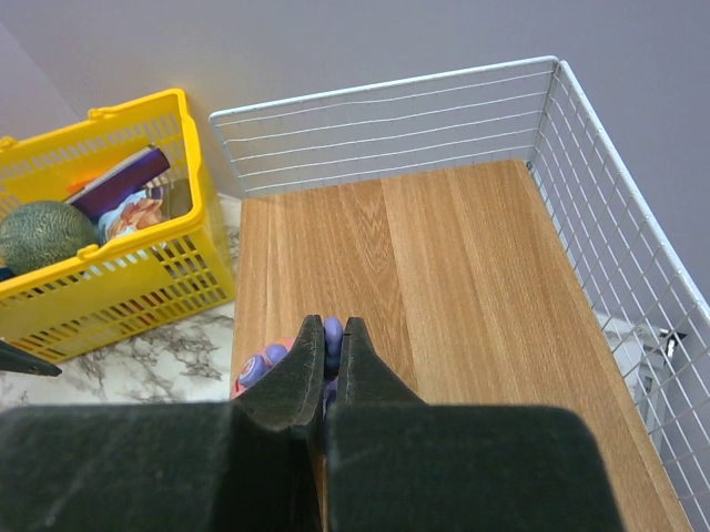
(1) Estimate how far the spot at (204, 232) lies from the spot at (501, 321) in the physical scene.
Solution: I get 18.5 inches.
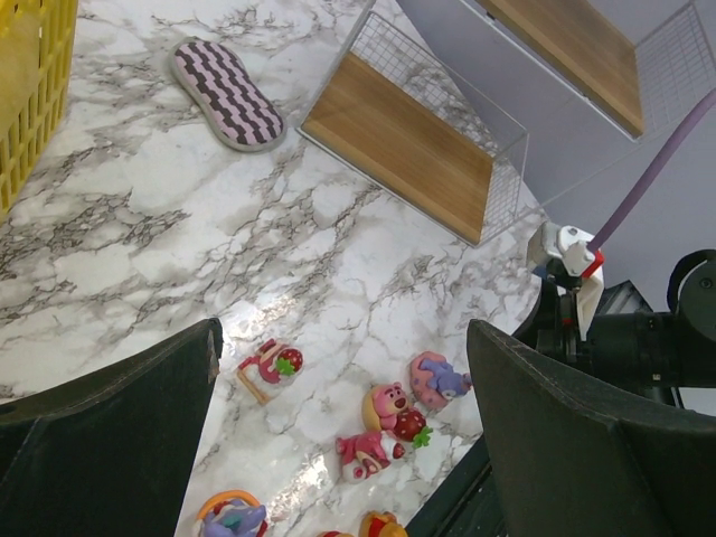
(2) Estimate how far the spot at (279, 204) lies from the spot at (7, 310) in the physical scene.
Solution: I get 10.5 inches.
